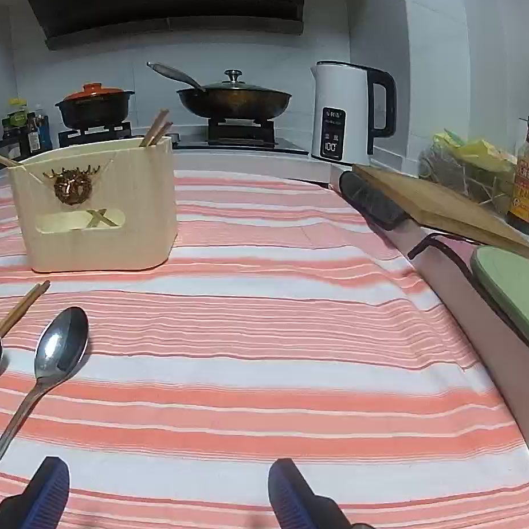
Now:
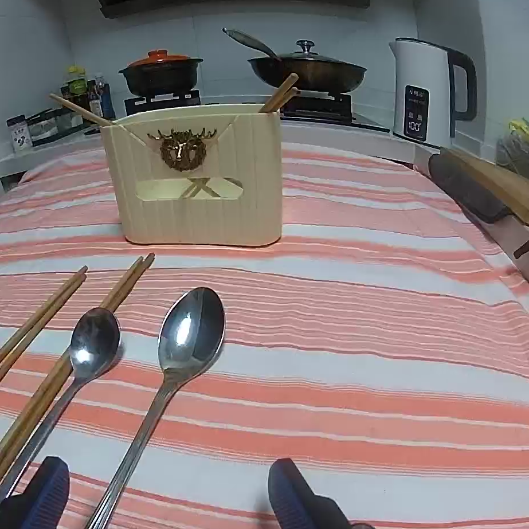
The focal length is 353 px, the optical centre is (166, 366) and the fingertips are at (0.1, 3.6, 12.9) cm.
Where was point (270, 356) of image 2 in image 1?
[129, 363]
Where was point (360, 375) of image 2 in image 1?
[212, 375]
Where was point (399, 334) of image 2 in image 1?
[261, 338]
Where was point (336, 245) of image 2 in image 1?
[220, 263]
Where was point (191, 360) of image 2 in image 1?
[56, 369]
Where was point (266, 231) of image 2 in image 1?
[149, 255]
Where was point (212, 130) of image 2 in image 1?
[96, 167]
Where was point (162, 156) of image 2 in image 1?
[55, 193]
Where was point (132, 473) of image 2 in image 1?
out of view
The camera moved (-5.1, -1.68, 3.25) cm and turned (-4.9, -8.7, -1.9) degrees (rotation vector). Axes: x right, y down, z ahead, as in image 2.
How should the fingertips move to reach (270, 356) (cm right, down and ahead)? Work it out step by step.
In image 1: (129, 363)
Lens distortion: small
With the camera's turn undone = (129, 363) rotated by (4.9, 8.7, 1.9) degrees = (183, 332)
Disparity in x = 183 − 270 = -87 px
Pixels from centre = 183 − 166 = 17 px
Depth = (focal length × move right − pixels from centre × move ahead) ÷ disparity = (353 × (-5.1) − 17 × 3.25) ÷ (-87) = (-1800.3 − 55.25) ÷ (-87) = -1855.55 ÷ (-87) = 21.3 cm
Right of the camera ≈ 6.5 cm
Down from the camera ≈ -0.6 cm
From the fingertips = (right, down, depth) − fingertips = (6.5, -0.6, 21.3) − (0.1, 3.6, 12.9) = (6.4, -4.2, 8.4) cm
Between the fingers? no
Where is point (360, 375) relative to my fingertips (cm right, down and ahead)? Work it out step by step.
In image 1: (212, 375)
Lens distortion: too large to triangulate
Estimated depth ≈ 18.4 cm
Right of the camera ≈ 11.3 cm
Down from the camera ≈ 0.5 cm
From the fingertips = (right, down, depth) − fingertips = (11.3, 0.5, 18.4) − (0.1, 3.6, 12.9) = (11.2, -3.1, 5.5) cm
Between the fingers? no
